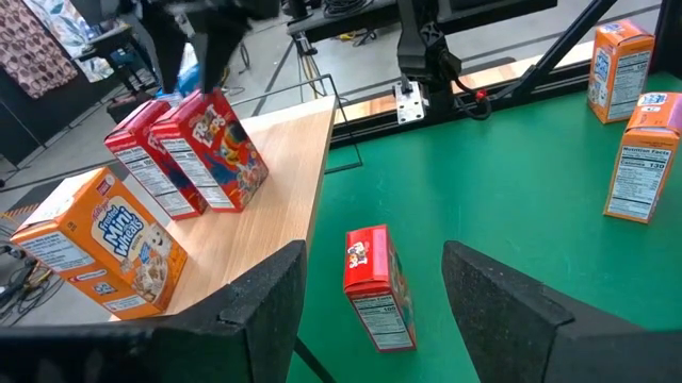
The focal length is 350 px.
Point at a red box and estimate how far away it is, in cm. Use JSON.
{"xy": [375, 286], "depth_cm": 29.4}
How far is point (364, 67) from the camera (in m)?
3.212
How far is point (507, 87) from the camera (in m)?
0.643
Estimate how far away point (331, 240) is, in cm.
51.9
